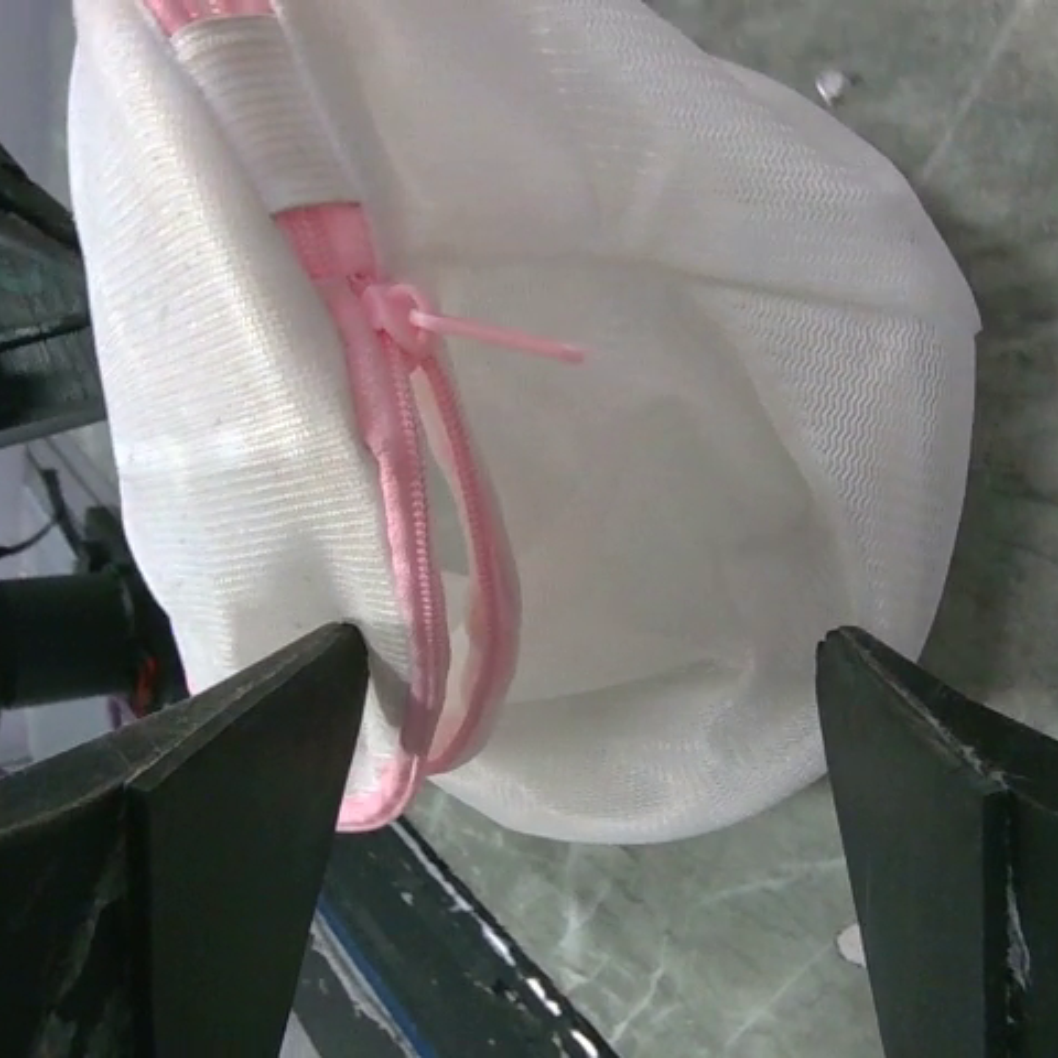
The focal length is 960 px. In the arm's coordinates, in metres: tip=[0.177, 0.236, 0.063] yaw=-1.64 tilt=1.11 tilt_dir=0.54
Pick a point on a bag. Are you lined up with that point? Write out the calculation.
Bag: at (426, 199)
Going straight down, the gripper lands at: (591, 644)
Error right in the picture ≈ -0.009 m
Error up in the picture ≈ 0.066 m
Picture right, in the arm's axes = (cos(yaw), sin(yaw)) = (cos(-1.64), sin(-1.64)) = (-0.069, -0.998)
Picture up, in the arm's axes = (-sin(yaw), cos(yaw)) = (0.998, -0.069)
Move = error right × picture right + error up × picture up = -0.009 × (-0.069, -0.998) + 0.066 × (0.998, -0.069) = (0.066, 0.004) m
New position = tip + move = (0.177, 0.236) + (0.066, 0.004) = (0.243, 0.240) m
Distance to move = √(0.066² + 0.004²) = 0.066 m
Lined up (within 0.02 m)? 0.066 ≥ 0.02, so no
